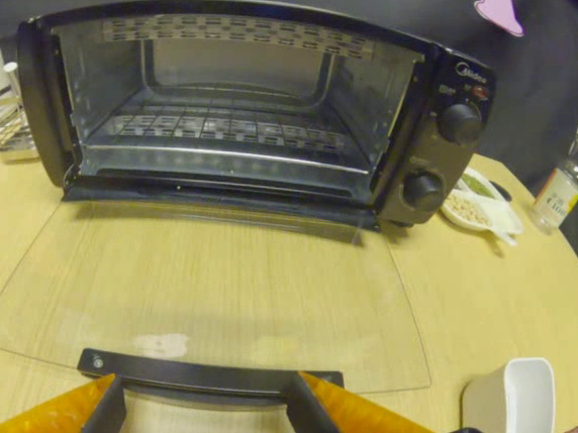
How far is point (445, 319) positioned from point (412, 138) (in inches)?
6.59

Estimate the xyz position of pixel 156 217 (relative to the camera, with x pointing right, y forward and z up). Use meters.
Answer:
(-0.113, 0.264, 0.001)

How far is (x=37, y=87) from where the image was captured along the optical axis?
168mm

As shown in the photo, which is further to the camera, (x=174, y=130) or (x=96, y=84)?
(x=174, y=130)

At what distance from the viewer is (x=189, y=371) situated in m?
0.15

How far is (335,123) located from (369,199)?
13.9 cm

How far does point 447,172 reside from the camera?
255 millimetres

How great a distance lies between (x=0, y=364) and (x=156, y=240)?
161 mm

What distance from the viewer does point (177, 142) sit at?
0.28 m

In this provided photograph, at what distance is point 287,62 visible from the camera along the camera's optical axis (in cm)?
39.4

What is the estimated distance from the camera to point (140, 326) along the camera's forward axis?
175mm

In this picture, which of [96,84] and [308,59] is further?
[308,59]

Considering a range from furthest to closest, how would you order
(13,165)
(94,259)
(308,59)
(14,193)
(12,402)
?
1. (308,59)
2. (13,165)
3. (14,193)
4. (94,259)
5. (12,402)

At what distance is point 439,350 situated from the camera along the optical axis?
8.38 inches

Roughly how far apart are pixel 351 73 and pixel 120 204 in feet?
0.97

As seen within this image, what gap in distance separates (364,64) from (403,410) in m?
0.34

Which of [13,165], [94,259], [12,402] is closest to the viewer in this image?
[12,402]

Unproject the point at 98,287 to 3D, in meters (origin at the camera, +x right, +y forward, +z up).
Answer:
(-0.129, 0.190, -0.054)

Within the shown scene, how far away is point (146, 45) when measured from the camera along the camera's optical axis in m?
0.34

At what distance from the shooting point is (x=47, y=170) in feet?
0.72

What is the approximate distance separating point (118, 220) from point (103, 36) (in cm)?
20.0

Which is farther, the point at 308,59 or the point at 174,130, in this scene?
the point at 308,59

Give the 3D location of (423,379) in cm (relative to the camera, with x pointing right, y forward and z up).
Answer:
(10.4, 18.9, -12.3)
